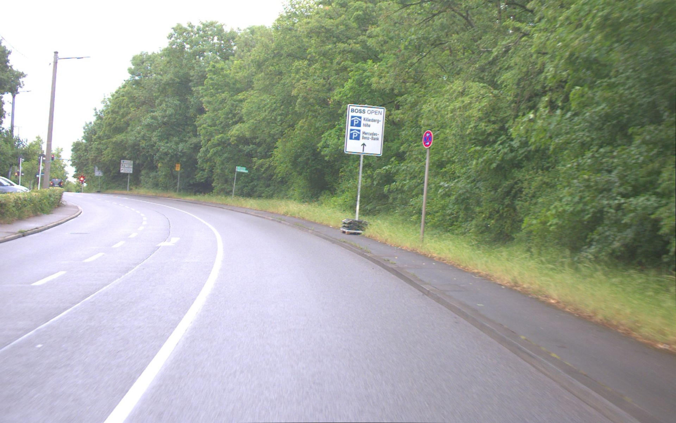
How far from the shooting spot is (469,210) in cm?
3574

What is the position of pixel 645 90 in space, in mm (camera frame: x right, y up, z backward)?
(5447, 2047, -21230)

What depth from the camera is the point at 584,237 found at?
23.5 meters

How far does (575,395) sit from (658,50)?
1109 centimetres

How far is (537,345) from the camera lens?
11.2 m

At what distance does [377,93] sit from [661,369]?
39.9 metres

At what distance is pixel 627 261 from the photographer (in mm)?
22369

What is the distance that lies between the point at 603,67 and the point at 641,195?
5.63 metres

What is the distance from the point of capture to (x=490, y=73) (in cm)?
3222

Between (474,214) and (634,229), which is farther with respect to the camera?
(474,214)

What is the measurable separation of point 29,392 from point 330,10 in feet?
160

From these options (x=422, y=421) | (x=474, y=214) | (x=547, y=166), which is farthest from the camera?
(x=474, y=214)

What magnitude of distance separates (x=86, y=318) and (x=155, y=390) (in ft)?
16.5

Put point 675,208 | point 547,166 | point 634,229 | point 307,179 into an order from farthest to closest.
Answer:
point 307,179 → point 547,166 → point 634,229 → point 675,208

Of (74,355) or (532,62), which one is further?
(532,62)

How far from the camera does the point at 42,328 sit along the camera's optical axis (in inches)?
519

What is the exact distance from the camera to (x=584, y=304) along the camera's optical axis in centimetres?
1478

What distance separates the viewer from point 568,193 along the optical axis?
2435cm

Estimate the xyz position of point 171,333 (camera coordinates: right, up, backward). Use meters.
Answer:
(-1.74, -1.34, -12.83)

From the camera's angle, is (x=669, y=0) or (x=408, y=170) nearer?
(x=669, y=0)

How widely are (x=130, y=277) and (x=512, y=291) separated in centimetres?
674

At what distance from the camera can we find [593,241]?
80.1 feet

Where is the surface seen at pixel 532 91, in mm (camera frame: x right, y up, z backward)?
(4556, 2666, -27974)
